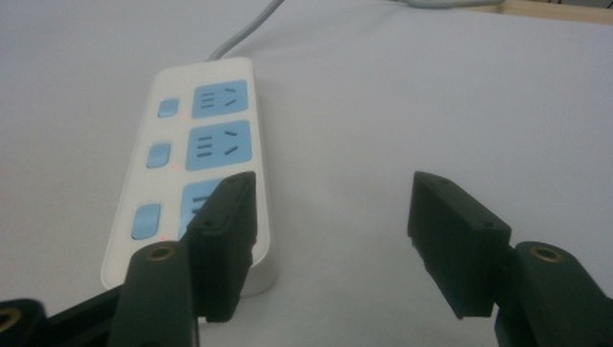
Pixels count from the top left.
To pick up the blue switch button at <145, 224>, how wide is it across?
0.012 meters
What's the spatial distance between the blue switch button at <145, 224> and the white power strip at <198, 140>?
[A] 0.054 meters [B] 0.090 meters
[A] 0.054 meters
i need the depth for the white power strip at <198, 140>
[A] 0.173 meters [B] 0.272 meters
[A] 0.173 meters
